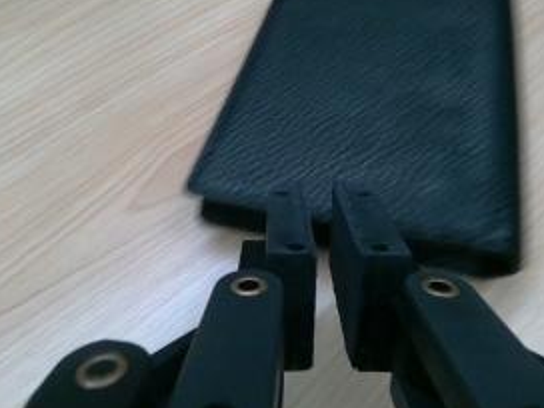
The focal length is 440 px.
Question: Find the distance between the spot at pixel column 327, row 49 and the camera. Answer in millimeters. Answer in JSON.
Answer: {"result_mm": 174}

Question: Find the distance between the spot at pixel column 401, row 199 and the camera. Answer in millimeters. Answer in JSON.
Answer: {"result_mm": 121}

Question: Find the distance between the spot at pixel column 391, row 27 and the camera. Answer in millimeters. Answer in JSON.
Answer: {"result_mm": 179}

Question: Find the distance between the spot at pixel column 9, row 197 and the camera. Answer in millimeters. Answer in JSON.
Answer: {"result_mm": 155}

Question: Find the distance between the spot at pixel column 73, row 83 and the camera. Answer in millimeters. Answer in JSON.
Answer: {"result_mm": 186}

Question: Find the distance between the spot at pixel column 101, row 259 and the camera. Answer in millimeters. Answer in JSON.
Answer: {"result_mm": 138}

